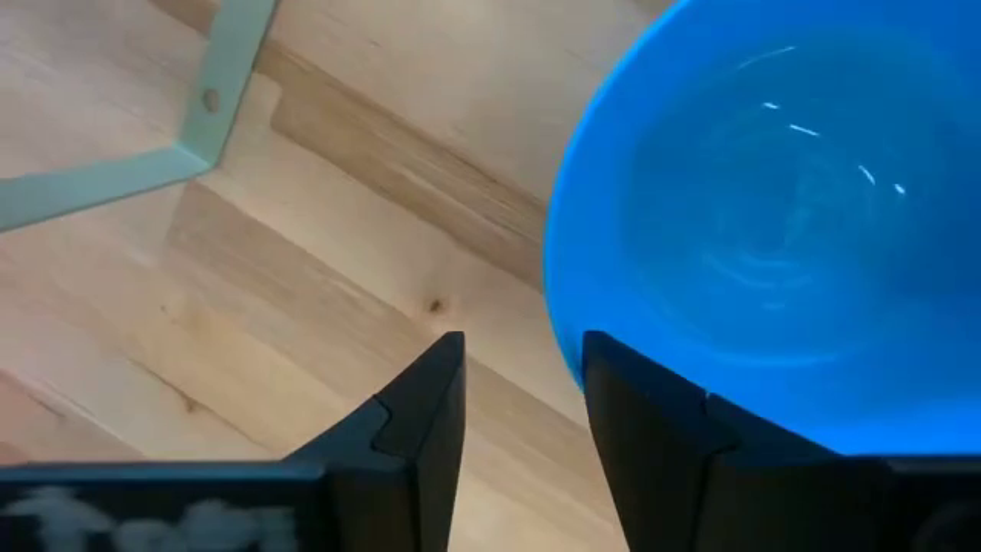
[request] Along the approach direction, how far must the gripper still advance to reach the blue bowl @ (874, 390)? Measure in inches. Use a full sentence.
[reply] Moving straight along its axis, the tool tip reaches the level of the blue bowl @ (874, 390) after 0.7 in.
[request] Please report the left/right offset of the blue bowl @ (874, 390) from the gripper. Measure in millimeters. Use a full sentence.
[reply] The left/right gap between the gripper fingers and the blue bowl @ (874, 390) measures 93 mm right.
